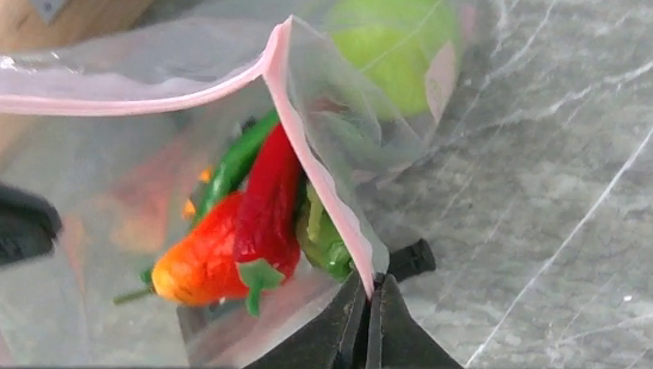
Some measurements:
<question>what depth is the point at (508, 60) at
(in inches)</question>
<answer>It's 13.6 in away.</answer>
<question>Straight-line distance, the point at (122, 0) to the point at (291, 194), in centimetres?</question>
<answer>Estimated: 33.8 cm.</answer>
